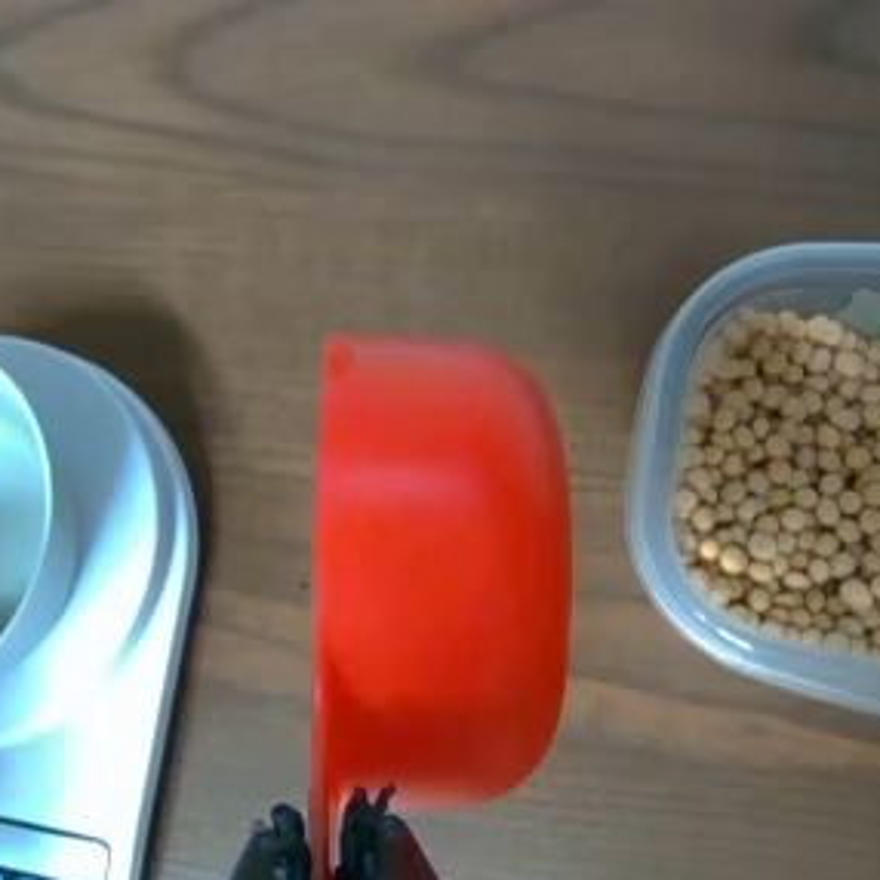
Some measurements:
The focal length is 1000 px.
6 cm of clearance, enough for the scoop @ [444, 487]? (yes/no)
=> yes
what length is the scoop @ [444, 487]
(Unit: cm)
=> approx. 5.3 cm
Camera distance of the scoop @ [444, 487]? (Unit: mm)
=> approx. 104 mm
